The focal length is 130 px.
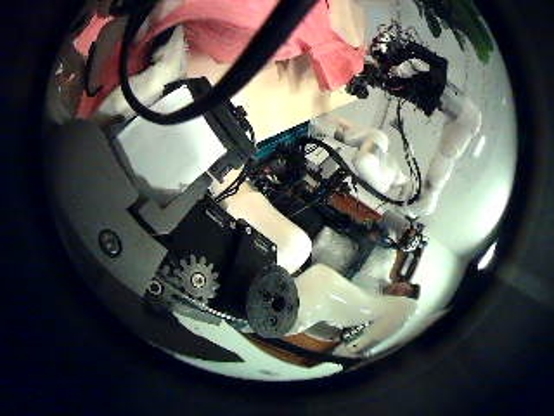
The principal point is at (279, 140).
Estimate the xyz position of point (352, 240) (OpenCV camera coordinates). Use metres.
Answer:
(0.387, 0.527, 0.524)

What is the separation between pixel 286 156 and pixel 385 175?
37.5cm

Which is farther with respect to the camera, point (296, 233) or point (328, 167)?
point (328, 167)

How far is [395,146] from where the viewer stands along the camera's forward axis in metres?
0.96

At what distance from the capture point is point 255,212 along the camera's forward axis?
0.22 metres

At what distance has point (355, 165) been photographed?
0.40 metres

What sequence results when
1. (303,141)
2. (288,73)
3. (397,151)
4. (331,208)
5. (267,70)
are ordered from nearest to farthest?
1. (267,70)
2. (288,73)
3. (303,141)
4. (331,208)
5. (397,151)

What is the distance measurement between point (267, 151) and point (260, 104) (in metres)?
0.21

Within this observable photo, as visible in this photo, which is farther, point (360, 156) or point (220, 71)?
point (360, 156)

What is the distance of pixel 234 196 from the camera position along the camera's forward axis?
24.2 centimetres

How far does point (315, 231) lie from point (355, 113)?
110.3cm

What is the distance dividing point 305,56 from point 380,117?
3.494ft

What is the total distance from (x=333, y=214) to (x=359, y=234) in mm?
190

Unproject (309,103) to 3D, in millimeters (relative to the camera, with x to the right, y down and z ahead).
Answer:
(104, -129, 439)

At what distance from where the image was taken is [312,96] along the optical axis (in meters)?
0.43

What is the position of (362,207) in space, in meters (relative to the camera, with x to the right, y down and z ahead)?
(0.999, 0.796, 1.289)

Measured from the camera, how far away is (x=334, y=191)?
0.33 m

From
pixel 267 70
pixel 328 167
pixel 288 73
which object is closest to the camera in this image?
pixel 267 70

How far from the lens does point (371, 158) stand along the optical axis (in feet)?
1.21

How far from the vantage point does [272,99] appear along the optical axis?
13.27 inches

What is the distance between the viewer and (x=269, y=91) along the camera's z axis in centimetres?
31.7

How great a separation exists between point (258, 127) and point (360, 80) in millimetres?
303

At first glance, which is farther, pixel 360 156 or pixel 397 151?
pixel 397 151
